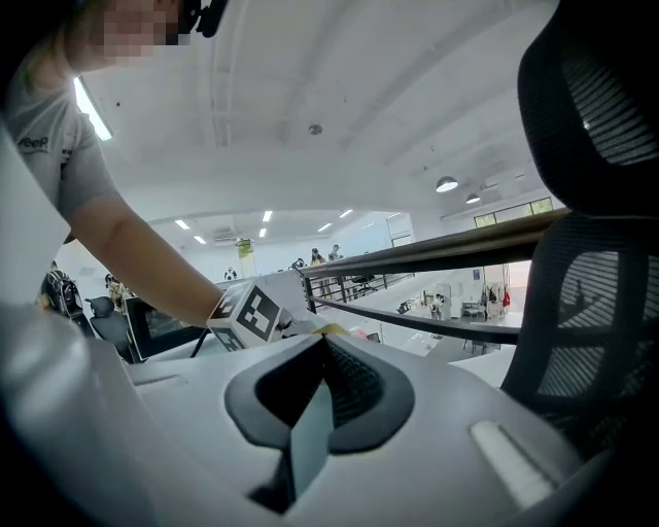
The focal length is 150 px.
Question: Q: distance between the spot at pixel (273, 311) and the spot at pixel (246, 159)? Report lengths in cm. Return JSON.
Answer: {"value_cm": 332.3}

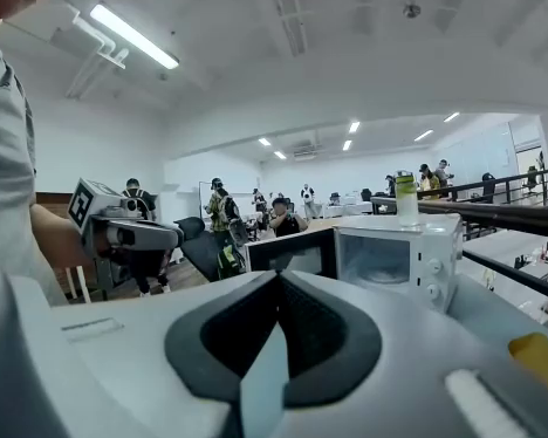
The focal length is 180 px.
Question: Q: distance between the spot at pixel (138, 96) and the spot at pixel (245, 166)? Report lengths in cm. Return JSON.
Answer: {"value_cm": 390.5}

